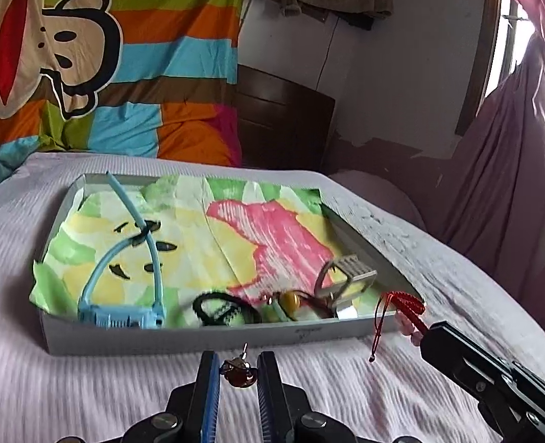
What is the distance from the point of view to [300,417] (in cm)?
7.0

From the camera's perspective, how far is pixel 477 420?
0.201 metres

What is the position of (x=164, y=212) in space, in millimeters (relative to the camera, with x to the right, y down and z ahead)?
(-126, -13, 358)

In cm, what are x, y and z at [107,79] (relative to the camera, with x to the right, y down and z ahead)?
(-67.9, -65.4, 113.3)

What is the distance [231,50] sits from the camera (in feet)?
4.648

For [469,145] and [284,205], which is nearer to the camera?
[284,205]

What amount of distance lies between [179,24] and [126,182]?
4.238ft

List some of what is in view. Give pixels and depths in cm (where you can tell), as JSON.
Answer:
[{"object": "striped cartoon blanket", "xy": [89, 53], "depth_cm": 107.4}, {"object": "blue watch", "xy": [120, 316], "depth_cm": 16.0}, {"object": "grey watch", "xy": [347, 273], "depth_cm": 26.3}, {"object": "red cord bracelet", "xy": [401, 308]}, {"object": "black-green band", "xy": [224, 311]}, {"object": "small red earring", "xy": [237, 375], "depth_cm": 10.2}]

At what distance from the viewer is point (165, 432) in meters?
0.059

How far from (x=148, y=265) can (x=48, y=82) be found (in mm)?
1151

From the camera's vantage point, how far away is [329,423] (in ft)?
0.222

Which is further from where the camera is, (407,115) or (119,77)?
(407,115)

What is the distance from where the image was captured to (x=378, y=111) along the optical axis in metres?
1.563

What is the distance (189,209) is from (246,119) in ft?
4.469

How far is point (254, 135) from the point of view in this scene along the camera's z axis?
1674 mm

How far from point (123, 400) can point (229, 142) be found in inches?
53.85

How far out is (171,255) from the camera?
0.288 meters

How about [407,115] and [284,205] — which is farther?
[407,115]
